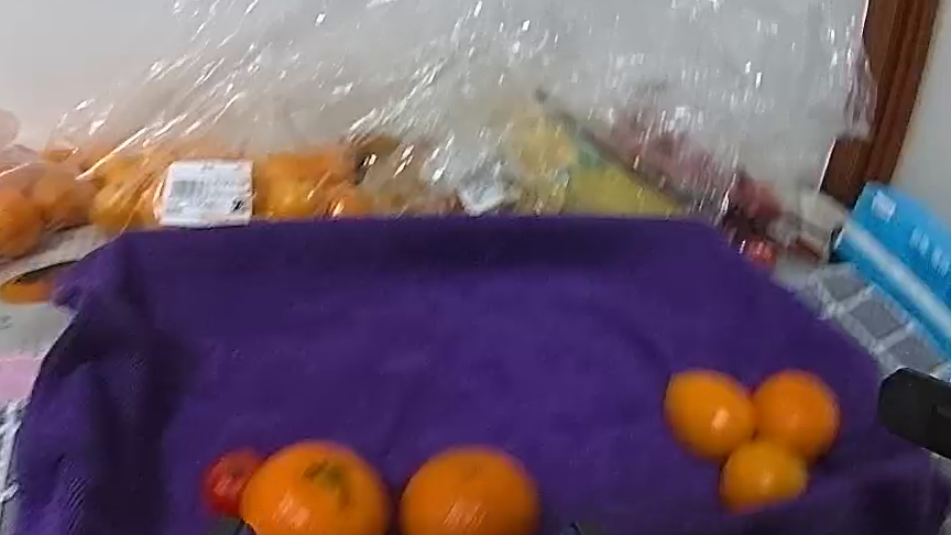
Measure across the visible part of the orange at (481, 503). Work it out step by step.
Actual size: about 4.3 cm
Edges: (400, 523), (535, 490)
Size in the image = sqrt((535 - 400)^2 + (523 - 490)^2) = 139 px
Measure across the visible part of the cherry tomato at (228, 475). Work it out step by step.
Actual size: about 2.3 cm
Edges: (213, 513), (240, 449)
Size in the image = sqrt((240 - 213)^2 + (513 - 449)^2) = 69 px
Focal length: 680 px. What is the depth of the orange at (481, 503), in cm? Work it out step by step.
Distance = focal length * actual size / size in the image = 680 * 4.3 / 139 = 21.0 cm
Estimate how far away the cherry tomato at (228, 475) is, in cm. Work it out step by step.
Distance = focal length * actual size / size in the image = 680 * 2.3 / 69 = 22.7 cm
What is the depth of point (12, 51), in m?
0.35
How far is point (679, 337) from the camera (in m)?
0.33
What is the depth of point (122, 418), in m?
0.22
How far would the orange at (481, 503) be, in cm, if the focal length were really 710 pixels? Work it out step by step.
Distance = focal length * actual size / size in the image = 710 * 4.3 / 139 = 22.0 cm
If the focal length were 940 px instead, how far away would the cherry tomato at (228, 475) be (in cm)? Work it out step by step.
Distance = focal length * actual size / size in the image = 940 * 2.3 / 69 = 31.3 cm
